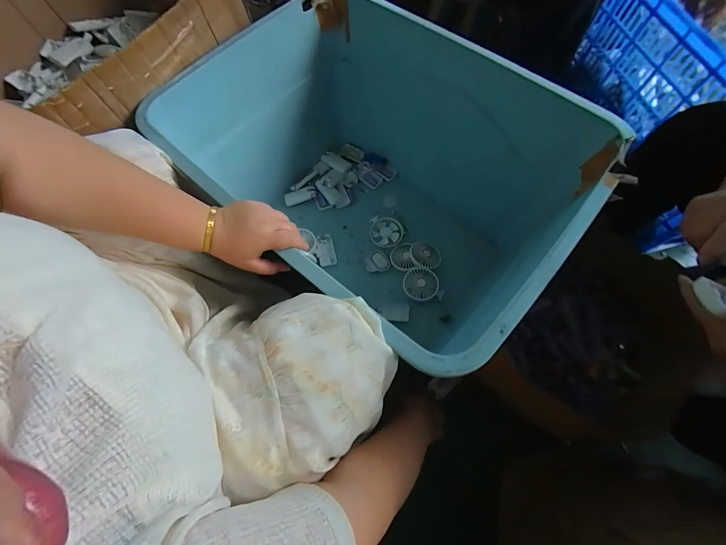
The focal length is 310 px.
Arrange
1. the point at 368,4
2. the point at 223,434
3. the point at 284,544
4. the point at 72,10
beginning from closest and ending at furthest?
1. the point at 284,544
2. the point at 223,434
3. the point at 368,4
4. the point at 72,10

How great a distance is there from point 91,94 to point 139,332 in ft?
1.475

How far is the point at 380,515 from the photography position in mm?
338

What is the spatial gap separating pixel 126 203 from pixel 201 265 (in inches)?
6.68

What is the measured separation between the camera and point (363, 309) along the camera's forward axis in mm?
384

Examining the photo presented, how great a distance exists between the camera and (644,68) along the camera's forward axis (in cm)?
68.0

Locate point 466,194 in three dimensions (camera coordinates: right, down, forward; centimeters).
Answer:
(27.4, -20.6, 82.2)

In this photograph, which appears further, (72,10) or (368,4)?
(72,10)

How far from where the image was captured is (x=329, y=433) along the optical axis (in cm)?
32.0

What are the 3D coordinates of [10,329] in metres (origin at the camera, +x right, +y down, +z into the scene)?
(-0.213, 0.034, 0.189)

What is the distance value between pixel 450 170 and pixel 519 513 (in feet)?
2.459

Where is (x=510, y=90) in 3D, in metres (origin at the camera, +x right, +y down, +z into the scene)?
(0.280, -0.346, 0.593)

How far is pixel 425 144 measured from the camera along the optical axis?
823mm

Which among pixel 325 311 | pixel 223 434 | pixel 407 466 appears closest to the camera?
pixel 223 434

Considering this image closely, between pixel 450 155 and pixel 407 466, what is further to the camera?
pixel 450 155

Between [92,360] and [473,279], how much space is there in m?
0.762

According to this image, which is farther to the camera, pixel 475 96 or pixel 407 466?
pixel 475 96

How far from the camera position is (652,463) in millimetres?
513

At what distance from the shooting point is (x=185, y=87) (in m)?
0.572

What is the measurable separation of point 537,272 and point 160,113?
66.4cm

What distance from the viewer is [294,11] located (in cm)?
62.7

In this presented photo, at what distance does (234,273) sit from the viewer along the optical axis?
22.97 inches

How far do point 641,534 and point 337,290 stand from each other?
0.445 m
